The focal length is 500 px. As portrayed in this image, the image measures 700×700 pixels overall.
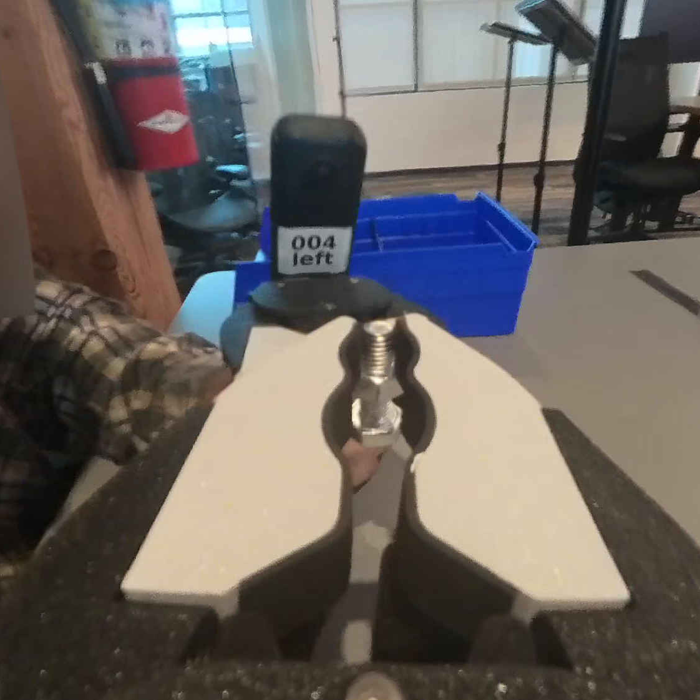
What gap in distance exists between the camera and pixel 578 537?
0.068 m

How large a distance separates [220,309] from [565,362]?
0.402m

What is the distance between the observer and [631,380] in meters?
0.430

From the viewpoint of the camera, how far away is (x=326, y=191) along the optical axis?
253 mm

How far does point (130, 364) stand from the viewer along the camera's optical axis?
375mm

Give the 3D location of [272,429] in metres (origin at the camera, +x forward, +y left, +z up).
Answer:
(0.089, 0.013, -0.014)

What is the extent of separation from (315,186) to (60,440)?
0.991 feet

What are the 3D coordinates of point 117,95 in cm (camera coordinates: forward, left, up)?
(68.3, 30.0, 33.1)

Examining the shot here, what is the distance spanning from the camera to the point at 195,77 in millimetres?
3816

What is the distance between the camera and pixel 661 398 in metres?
0.402

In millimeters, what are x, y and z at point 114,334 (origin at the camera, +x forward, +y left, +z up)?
(400, 180, 12)

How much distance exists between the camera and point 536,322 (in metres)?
0.538

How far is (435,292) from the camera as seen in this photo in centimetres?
48.2

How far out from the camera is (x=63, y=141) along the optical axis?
0.670 meters
